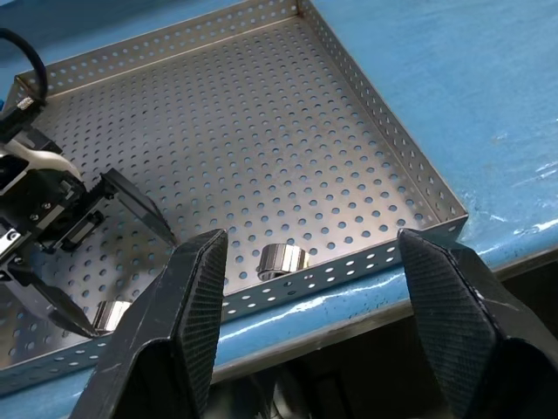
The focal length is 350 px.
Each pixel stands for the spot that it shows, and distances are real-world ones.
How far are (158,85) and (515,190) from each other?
14.73 inches

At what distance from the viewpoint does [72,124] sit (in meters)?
0.388

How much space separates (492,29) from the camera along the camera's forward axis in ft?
1.160

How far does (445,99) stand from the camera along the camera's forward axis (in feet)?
1.013

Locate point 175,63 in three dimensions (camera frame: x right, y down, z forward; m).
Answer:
(-0.123, -0.185, 0.425)

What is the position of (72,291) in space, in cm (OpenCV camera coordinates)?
(-15.6, 6.2, 26.4)

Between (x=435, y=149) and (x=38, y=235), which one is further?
(x=435, y=149)

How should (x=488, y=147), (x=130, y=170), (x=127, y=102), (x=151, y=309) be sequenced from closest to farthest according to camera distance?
(x=151, y=309)
(x=488, y=147)
(x=130, y=170)
(x=127, y=102)

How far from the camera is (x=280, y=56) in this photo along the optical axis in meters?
0.392

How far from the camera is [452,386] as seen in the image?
0.236 ft

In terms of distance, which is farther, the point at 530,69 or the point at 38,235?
the point at 530,69

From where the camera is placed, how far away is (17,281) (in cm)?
20.4

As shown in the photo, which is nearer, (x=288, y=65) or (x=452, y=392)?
(x=452, y=392)

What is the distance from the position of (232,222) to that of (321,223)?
7.1cm

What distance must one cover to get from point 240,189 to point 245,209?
0.067 ft

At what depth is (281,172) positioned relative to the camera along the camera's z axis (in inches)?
11.76

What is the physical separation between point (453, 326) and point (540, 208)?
22.8 cm

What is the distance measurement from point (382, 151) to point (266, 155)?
0.100 metres

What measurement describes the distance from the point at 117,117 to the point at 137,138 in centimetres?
5.2

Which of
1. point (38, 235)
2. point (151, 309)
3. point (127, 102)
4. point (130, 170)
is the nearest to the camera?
point (151, 309)

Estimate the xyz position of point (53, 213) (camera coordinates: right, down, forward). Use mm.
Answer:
(-142, 1, 219)

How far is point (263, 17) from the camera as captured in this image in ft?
1.417

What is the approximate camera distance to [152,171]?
0.323 metres
